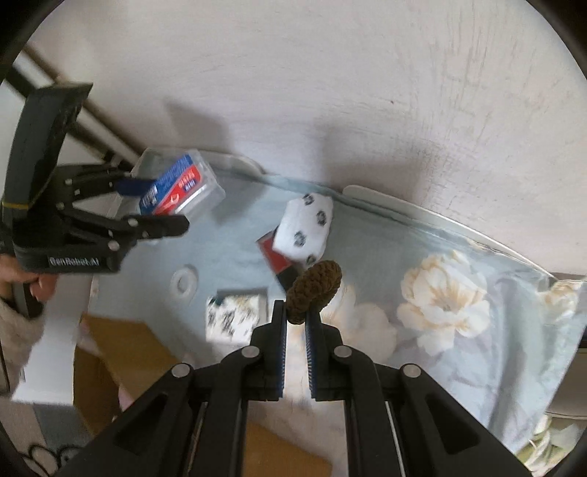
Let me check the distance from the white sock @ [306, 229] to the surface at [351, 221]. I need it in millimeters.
55 mm
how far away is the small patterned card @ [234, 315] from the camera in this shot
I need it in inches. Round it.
Close to 8 in.
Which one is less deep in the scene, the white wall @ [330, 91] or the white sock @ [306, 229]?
That would be the white wall.
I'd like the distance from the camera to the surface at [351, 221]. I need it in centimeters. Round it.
Depth: 22 cm.
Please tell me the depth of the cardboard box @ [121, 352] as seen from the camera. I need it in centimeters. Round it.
Around 16 cm.
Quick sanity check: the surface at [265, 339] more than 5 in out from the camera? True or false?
False
